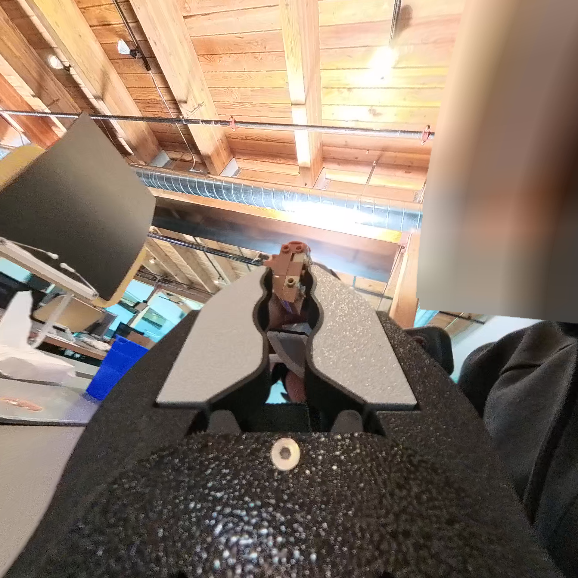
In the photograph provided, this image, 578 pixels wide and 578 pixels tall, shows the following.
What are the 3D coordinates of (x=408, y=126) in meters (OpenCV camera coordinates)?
(1.063, -1.439, 2.149)

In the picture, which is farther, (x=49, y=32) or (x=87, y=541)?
(x=49, y=32)

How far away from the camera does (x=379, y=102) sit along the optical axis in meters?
2.091

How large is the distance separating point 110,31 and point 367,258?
3.536m

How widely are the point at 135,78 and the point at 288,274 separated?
404.5 cm

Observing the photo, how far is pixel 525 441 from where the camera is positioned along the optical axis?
0.649 feet

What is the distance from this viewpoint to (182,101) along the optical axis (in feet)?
7.868

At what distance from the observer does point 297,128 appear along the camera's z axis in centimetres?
196.5

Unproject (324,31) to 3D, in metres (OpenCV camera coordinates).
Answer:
(0.273, -1.967, 1.854)

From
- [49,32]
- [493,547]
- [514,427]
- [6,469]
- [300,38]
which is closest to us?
[493,547]

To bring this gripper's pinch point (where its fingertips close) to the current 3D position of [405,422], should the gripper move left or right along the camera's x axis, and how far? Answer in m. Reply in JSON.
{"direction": "right", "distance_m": 0.029}

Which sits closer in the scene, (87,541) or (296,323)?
(87,541)

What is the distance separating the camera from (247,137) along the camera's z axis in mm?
2868

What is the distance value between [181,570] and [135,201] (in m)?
0.911

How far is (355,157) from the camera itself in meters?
2.567

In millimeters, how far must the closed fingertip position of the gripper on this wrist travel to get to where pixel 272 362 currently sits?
72

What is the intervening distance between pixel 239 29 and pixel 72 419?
115.78 inches

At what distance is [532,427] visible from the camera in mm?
199

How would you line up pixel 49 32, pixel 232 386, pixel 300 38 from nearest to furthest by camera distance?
1. pixel 232 386
2. pixel 300 38
3. pixel 49 32

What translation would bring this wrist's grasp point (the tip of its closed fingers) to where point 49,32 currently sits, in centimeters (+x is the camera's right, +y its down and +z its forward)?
(-234.1, -249.6, 223.2)

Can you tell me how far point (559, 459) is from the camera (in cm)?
16.5

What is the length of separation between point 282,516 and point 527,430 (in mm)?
266

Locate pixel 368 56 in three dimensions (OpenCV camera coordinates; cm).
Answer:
(61.3, -179.7, 187.4)

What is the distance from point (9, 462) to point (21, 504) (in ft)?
0.163

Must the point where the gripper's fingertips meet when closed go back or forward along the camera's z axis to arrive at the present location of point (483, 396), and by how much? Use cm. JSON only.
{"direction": "forward", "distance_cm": 13.9}

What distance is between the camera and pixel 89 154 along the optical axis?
623 mm

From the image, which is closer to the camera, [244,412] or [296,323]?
[244,412]
